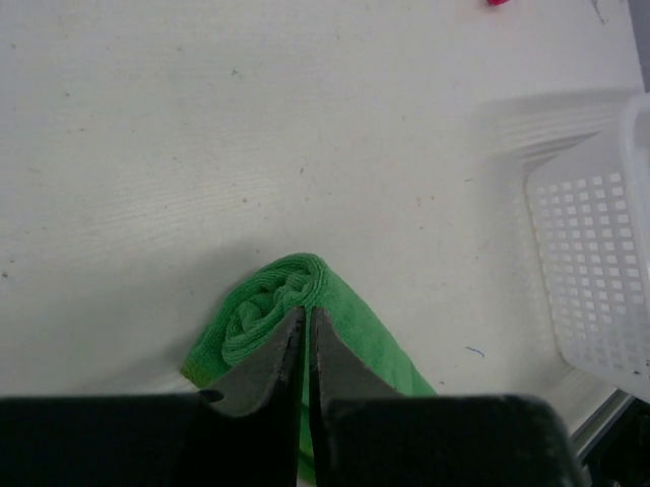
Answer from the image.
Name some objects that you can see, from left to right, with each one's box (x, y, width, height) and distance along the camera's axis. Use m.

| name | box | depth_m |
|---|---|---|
| green towel | [181, 254, 254, 229] | 0.191 |
| white plastic basket | [526, 95, 124, 307] | 0.312 |

